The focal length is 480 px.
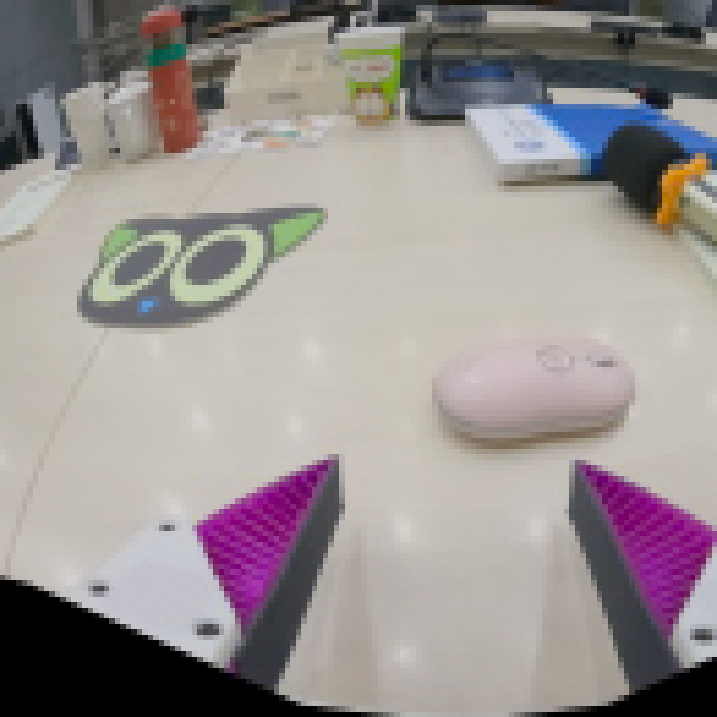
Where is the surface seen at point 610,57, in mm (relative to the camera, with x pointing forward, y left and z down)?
(1326, -892, -1102)

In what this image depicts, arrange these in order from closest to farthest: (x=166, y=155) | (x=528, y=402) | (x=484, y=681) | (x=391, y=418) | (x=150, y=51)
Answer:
1. (x=484, y=681)
2. (x=528, y=402)
3. (x=391, y=418)
4. (x=150, y=51)
5. (x=166, y=155)

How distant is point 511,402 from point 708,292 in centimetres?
19.9

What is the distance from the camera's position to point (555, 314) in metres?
0.29

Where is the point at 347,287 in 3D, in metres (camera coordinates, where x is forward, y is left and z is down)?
(0.344, 0.009, -0.051)

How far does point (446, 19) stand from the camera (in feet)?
4.51

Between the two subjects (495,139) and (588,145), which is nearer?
(588,145)

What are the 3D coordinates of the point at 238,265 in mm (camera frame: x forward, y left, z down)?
(386, 102, -74)

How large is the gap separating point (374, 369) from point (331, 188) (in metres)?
0.26

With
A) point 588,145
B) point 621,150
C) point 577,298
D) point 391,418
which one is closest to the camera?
point 391,418

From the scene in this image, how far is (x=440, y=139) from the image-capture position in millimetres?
535

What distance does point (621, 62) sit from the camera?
4.517 ft

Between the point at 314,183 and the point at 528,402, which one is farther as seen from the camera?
the point at 314,183

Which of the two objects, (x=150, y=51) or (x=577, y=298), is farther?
(x=150, y=51)

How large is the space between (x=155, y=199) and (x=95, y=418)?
33.6 cm

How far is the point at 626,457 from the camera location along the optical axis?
0.693 ft

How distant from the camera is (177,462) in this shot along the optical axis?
25.4 centimetres

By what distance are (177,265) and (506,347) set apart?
297 millimetres

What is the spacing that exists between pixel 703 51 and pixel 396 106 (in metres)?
1.64

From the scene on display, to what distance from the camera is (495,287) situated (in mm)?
321

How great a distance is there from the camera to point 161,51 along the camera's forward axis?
54.0 cm

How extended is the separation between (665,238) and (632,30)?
156.9 cm

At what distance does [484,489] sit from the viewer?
0.22 m
